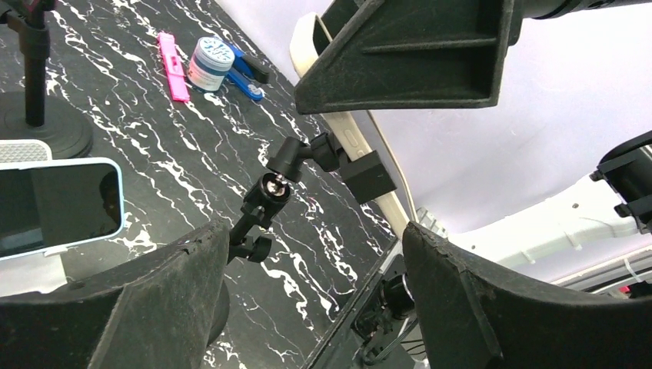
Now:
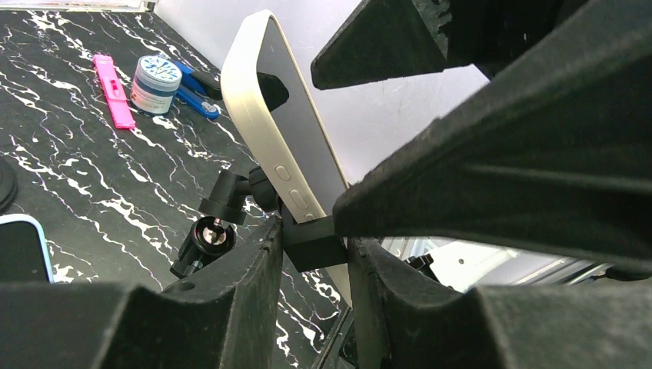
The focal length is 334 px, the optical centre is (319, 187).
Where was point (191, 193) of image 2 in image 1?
[233, 165]
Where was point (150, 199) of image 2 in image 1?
[197, 165]
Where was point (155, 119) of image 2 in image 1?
[206, 95]
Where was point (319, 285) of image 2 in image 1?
[339, 263]
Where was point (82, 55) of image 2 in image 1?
[148, 32]
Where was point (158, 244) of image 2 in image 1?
[202, 205]
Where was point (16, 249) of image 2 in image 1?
[101, 186]
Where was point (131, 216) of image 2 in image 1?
[180, 178]
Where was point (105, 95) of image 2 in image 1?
[166, 70]
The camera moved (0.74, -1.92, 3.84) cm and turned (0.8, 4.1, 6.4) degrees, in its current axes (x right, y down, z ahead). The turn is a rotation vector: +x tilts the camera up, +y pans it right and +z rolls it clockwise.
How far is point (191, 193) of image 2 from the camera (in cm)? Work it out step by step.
Same point in image 1: (233, 165)
Lens distortion: small
With the camera's turn undone = (233, 165) rotated by (-0.8, -4.1, -6.4) degrees = (205, 181)
Shift in x = 205 − 191 = 14 px
Pixels from centre = 205 − 319 = -114 px
Depth = (focal length × move right − pixels from centre × move ahead) / shift = (334 × 0.74 − (-114) × 3.84) / 14 = (247.16 − (-437.76)) / 14 = 684.92 / 14 = 48.9 cm
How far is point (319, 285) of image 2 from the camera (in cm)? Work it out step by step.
Same point in image 1: (339, 263)
Lens distortion: small
With the camera's turn undone = (339, 263) rotated by (-0.8, -4.1, -6.4) degrees = (324, 266)
Shift in y = 266 − 285 = -19 px
Pixels from centre = 266 − 187 = 79 px
Depth = (focal length × move down − pixels from centre × move ahead) / shift = (334 × (-1.92) − 79 × 3.84) / (-19) = (-641.28 − 303.36) / (-19) = -944.64 / (-19) = 49.7 cm
